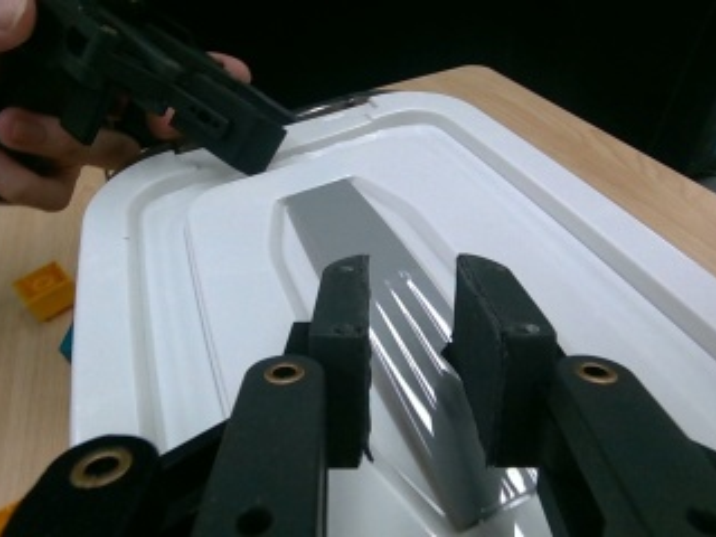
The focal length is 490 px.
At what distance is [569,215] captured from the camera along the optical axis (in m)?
0.184

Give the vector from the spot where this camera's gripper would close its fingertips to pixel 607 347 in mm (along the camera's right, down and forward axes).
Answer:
(64, 16, 32)

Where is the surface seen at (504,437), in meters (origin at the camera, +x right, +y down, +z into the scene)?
(0.025, 0.028, 0.080)

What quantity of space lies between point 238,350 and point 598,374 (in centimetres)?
11.0

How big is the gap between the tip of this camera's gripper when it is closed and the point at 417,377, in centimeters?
2.7

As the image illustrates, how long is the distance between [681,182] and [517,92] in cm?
21.5

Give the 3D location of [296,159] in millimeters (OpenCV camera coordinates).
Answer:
(-28, -51, 228)

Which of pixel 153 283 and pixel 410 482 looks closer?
pixel 410 482

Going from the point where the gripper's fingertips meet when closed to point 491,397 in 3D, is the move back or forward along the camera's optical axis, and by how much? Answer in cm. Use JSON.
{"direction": "back", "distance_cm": 3.1}

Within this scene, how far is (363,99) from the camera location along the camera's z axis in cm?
25.4

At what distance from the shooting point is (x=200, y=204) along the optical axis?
0.209 meters

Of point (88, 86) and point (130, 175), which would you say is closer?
point (88, 86)

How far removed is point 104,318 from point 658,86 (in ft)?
4.818

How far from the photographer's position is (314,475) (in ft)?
0.172

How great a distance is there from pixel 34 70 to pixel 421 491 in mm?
214

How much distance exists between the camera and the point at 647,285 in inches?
6.31

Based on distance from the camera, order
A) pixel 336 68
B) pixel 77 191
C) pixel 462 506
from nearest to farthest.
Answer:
1. pixel 462 506
2. pixel 77 191
3. pixel 336 68

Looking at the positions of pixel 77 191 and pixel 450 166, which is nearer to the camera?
pixel 450 166

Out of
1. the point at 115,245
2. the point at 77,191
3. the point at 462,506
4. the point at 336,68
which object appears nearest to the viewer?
the point at 462,506

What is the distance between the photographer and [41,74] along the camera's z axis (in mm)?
197

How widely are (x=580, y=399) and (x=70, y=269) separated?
0.410 m

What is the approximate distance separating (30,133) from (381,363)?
0.590 ft

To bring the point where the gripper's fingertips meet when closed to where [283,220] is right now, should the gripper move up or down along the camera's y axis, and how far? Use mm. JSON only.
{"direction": "up", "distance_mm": 28}

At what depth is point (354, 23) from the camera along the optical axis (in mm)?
1066

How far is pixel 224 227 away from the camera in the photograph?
19.8cm

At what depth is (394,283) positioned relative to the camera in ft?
0.552

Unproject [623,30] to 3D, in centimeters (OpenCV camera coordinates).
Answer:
(68.5, -61.5, 122.7)
